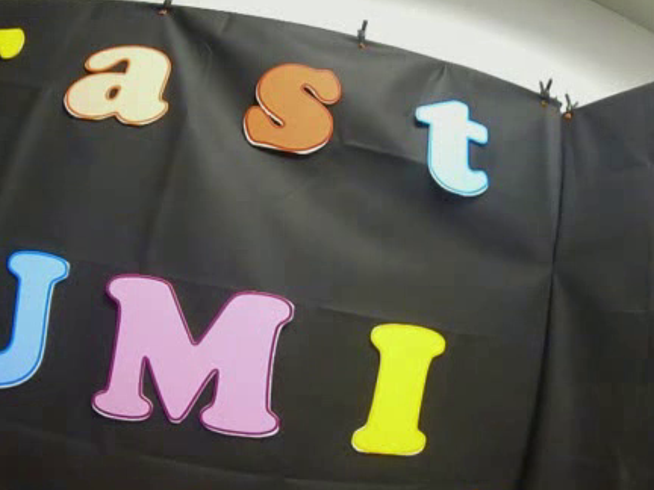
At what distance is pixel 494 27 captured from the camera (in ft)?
5.608

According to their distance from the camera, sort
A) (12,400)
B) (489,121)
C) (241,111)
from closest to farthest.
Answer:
(12,400) < (241,111) < (489,121)

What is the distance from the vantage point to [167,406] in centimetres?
87.0

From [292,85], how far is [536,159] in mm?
685

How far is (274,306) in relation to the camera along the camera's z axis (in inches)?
38.17

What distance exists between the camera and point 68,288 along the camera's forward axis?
0.875 meters

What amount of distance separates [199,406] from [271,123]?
2.358 feet

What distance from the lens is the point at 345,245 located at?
1036mm

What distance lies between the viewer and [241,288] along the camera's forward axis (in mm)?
968

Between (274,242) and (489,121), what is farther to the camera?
(489,121)

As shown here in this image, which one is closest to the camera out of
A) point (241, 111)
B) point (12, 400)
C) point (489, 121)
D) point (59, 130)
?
point (12, 400)

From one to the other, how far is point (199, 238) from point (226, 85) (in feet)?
1.426

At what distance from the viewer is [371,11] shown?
60.27 inches

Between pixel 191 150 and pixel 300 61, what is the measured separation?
1.317 feet

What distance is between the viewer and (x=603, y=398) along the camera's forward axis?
0.892 metres

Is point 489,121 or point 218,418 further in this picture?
point 489,121

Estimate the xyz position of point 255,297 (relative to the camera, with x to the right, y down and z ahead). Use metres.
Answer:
(-0.145, 0.118, 0.966)

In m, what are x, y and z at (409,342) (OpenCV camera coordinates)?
(0.176, 0.234, 1.002)

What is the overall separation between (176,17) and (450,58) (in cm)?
82.8

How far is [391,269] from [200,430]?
552 mm

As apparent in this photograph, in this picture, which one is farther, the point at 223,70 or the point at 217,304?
the point at 223,70

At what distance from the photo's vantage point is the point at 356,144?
1118 millimetres

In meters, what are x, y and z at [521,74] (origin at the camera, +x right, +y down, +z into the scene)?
(0.613, -0.629, 1.383)
